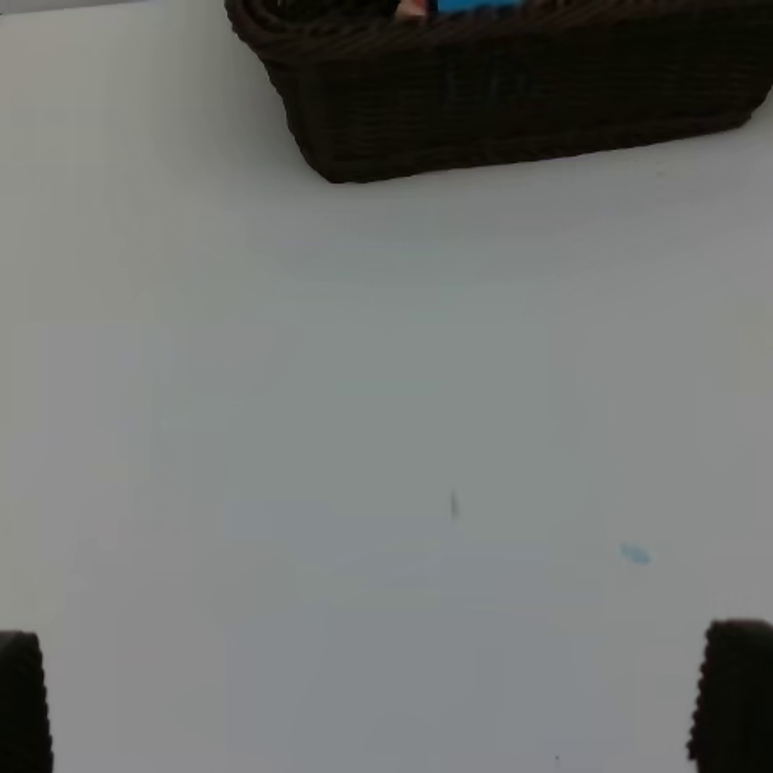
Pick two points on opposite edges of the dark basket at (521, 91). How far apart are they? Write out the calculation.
Actual size ≈ 22.9 cm
Opposite edges: (277, 91), (768, 91)
Apparent size = 768 − 277 = 491 px
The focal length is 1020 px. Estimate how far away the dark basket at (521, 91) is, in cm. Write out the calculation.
Distance from the camera = focal length × actual size / apparent size = 1020 × 22.9 / 491 = 47.6 cm
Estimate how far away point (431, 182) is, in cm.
49.8
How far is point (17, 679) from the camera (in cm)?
11.2
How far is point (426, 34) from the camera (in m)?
0.41
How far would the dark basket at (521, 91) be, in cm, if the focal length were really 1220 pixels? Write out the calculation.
Distance from the camera = focal length × actual size / apparent size = 1220 × 22.9 / 491 = 56.9 cm
